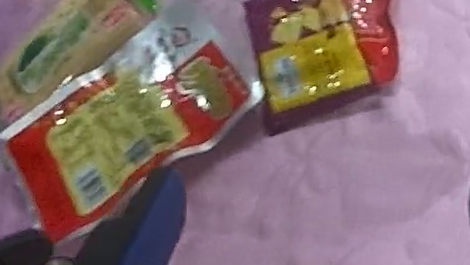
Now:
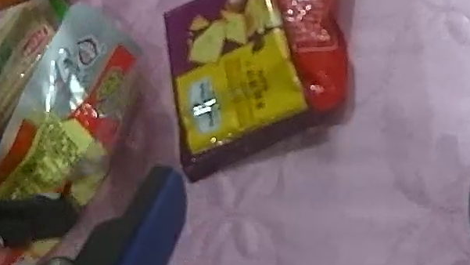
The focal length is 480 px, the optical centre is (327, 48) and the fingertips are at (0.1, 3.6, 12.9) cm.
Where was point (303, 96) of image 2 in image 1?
[366, 73]
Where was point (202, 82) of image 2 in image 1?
[284, 58]
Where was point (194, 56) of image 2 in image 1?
[275, 37]
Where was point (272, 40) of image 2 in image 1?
[342, 31]
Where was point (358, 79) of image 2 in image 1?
[404, 63]
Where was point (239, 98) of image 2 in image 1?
[315, 72]
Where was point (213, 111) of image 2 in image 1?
[293, 81]
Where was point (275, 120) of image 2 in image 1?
[344, 89]
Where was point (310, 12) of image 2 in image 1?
[368, 11]
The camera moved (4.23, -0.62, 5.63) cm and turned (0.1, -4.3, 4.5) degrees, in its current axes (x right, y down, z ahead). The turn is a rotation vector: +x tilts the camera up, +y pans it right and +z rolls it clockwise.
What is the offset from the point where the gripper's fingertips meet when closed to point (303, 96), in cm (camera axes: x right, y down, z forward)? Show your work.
Match in image 1: (366, 73)
Lens distortion: small
Corrected for the turn = (366, 73) rotated by (-0.1, 4.3, -4.5) degrees = (404, 69)
Shift in x = 404 - 303 = 101 px
Pixels from centre = 404 - 327 = 77 px
Depth = (focal length * move right - pixels from centre * move ahead) / shift = (480 * 4.23 - 77 * 5.63) / 101 = (2030.4 - 433.51) / 101 = 1596.89 / 101 = 15.8 cm
Right of the camera = (x - centre x) * depth / focal length = (303 - 327) * 15.8 / 480 = -0.8 cm
Down from the camera = (y - centre y) * depth / focal length = (96 - 48) * 15.8 / 480 = 1.6 cm
From the fingertips = (right, down, depth) - fingertips = (-0.8, 1.6, 15.8) - (0.1, 3.6, 12.9) = (-0.9, -2.0, 2.9) cm
Is that point where the fingertips would close? no
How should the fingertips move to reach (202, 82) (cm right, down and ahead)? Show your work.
Match in image 1: (284, 58)
Lens distortion: small
Corrected for the turn = (284, 58) rotated by (-0.1, 4.3, -4.5) degrees = (321, 61)
Shift in x = 321 - 202 = 119 px
Pixels from centre = 321 - 327 = -6 px
Depth = (focal length * move right - pixels from centre * move ahead) / shift = (480 * 4.23 - (-6) * 5.63) / 119 = (2030.4 - (-33.78)) / 119 = 2064.18 / 119 = 17.3 cm
Right of the camera = (x - centre x) * depth / focal length = (202 - 327) * 17.3 / 480 = -4.5 cm
Down from the camera = (y - centre y) * depth / focal length = (82 - 48) * 17.3 / 480 = 1.2 cm
From the fingertips = (right, down, depth) - fingertips = (-4.5, 1.2, 17.3) - (0.1, 3.6, 12.9) = (-4.6, -2.4, 4.4) cm
Is that point where the fingertips would close? no
